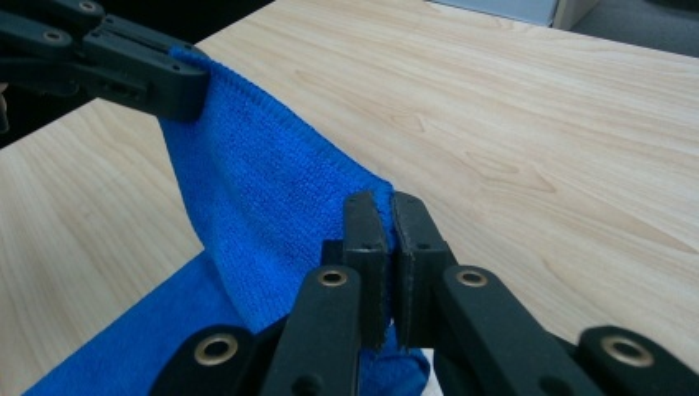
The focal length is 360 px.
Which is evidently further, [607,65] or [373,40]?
[373,40]

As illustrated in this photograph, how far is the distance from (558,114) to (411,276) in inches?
9.77

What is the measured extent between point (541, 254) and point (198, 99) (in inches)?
7.41

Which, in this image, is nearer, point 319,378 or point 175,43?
point 319,378

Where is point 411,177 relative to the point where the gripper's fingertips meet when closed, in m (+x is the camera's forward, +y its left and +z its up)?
(0.134, -0.034, 0.023)

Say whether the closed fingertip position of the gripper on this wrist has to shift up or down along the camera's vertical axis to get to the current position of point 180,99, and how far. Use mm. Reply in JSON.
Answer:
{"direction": "up", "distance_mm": 45}

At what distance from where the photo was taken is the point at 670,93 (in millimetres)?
260

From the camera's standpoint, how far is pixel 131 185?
28.3cm

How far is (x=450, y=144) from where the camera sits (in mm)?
260

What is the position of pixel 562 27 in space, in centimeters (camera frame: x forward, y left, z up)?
(130.0, -78.8, 62.9)

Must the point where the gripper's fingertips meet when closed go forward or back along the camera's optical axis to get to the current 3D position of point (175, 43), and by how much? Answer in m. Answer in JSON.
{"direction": "forward", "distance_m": 0.030}

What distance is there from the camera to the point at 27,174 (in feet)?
1.03

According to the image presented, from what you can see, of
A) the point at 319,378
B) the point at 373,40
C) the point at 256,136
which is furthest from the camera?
the point at 373,40

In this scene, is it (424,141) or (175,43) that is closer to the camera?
(175,43)

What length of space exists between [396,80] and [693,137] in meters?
0.21

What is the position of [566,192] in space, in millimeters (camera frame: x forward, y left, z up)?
(220, -135, 4)

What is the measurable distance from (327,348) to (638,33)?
1722 mm

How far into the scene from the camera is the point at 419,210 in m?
0.09

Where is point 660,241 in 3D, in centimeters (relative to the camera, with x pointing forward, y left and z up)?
(19.1, -16.8, -2.3)

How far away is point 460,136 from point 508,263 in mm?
106

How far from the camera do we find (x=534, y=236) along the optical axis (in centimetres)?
20.4

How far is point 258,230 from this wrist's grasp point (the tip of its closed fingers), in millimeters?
38

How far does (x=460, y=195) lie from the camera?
0.754 feet

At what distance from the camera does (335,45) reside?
376 millimetres

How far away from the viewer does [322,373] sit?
4.8cm

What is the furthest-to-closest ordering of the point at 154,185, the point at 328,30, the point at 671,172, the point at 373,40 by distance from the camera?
the point at 328,30 > the point at 373,40 > the point at 154,185 > the point at 671,172

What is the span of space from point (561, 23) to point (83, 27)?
5.057ft
